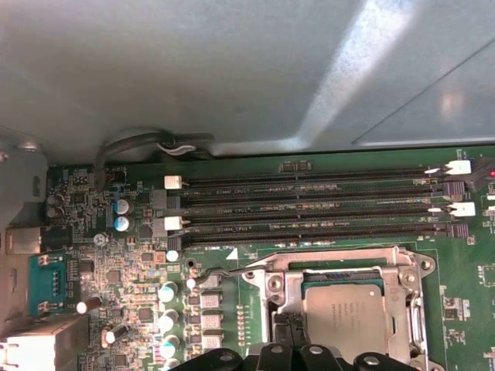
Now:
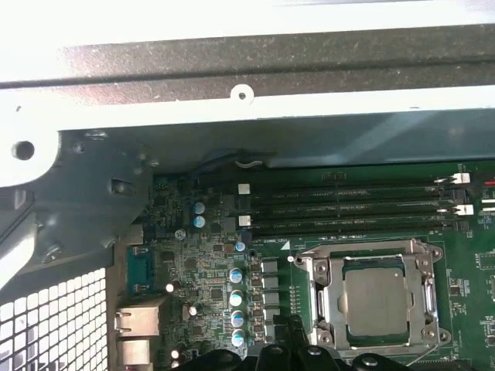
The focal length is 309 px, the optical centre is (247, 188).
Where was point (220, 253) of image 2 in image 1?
[151, 263]
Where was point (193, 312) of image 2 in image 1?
[110, 338]
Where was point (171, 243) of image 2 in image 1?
[90, 250]
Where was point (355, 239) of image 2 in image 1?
[321, 247]
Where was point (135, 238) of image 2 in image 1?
[32, 245]
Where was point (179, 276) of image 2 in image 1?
[100, 291]
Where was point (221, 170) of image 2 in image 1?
[153, 159]
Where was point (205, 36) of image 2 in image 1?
out of view
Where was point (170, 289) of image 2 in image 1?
[82, 309]
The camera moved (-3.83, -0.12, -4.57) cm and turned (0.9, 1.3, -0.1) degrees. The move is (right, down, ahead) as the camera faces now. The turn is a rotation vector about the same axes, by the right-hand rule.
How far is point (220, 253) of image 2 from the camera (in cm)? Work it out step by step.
Match in image 1: (151, 263)
Lens distortion: small
Corrected for the turn = (151, 263) rotated by (-0.9, -1.3, 0.1) degrees = (143, 269)
Disparity in x = 143 - 220 = -77 px
Pixels from centre = 143 - 247 = -104 px
Depth = (focal length × move right - pixels from centre × move ahead) / disparity = (309 × (-3.83) - (-104) × (-4.57)) / (-77) = (-1183.47 - 475.28) / (-77) = -1658.75 / (-77) = 21.5 cm
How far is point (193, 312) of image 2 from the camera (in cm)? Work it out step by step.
Match in image 1: (110, 338)
Lens distortion: small
Corrected for the turn = (110, 338) rotated by (-0.9, -1.3, 0.1) degrees = (100, 345)
Disparity in x = 100 - 193 = -93 px
Pixels from centre = 100 - 247 = -147 px
Depth = (focal length × move right - pixels from centre × move ahead) / disparity = (309 × (-3.83) - (-147) × (-4.57)) / (-93) = (-1183.47 - 671.79) / (-93) = -1855.26 / (-93) = 19.9 cm
